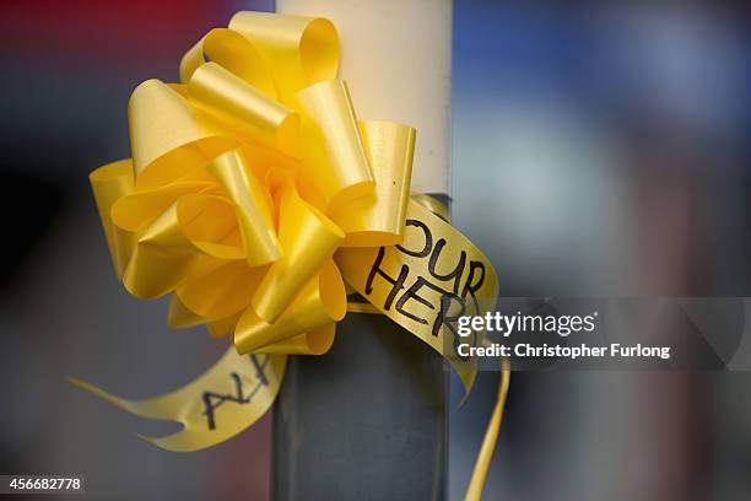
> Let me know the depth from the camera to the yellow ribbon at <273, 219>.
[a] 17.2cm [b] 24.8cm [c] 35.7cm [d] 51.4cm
d
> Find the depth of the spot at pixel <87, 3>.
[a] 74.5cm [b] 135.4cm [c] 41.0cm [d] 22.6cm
a
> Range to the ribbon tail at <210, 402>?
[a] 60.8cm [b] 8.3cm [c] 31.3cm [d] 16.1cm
a
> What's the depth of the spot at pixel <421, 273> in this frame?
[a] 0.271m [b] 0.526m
b
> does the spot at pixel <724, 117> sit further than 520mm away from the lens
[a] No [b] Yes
b
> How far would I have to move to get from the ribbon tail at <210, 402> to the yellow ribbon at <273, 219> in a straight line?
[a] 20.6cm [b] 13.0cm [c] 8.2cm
b
